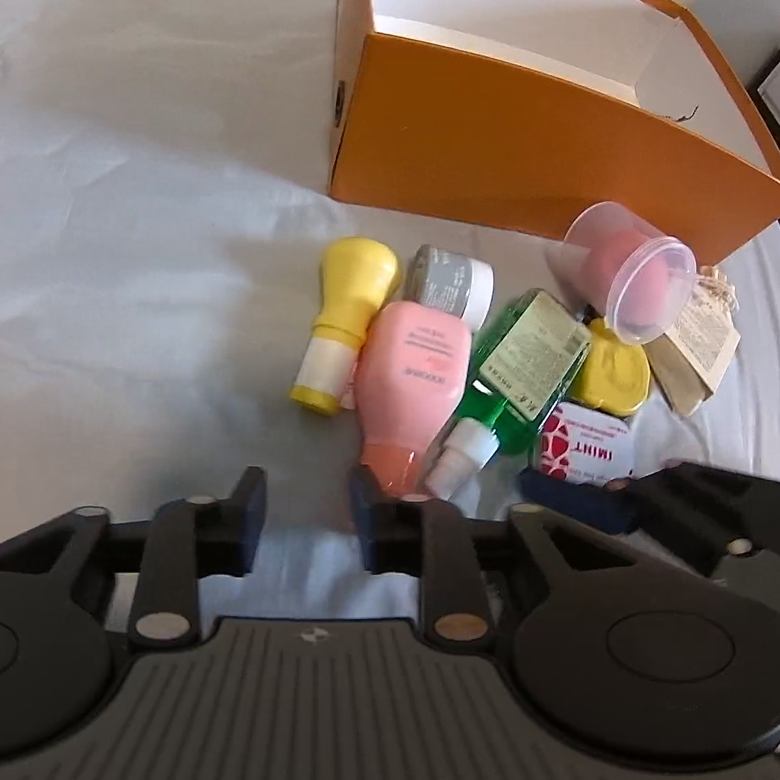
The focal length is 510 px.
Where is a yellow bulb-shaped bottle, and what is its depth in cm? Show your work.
Pixel: (358, 269)
Edges: (298, 402), (373, 240)
Size in the image = √((373 - 298)² + (402 - 240)²) = 179 px
Physical size ≈ 8.1 cm
Distance = focal length × physical size / size in the image = 510 × 8.1 / 179 = 23.1 cm
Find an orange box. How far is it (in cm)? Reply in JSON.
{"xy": [517, 84], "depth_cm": 18.6}
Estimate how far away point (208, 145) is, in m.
0.281
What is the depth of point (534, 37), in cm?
35.1
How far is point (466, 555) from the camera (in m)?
0.079
